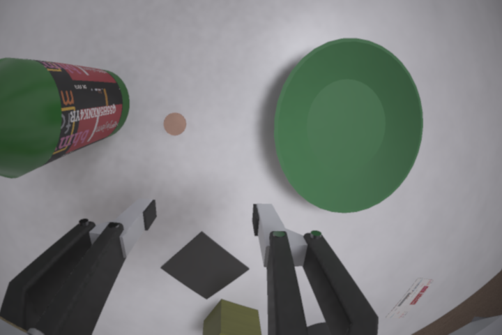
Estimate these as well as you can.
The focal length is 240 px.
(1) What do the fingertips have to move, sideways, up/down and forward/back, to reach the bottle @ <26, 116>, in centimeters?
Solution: left: 7.1, up: 5.6, back: 4.0
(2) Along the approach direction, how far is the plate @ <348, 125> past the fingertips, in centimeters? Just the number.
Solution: 7.9
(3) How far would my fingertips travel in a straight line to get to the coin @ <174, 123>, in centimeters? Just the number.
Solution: 9.2
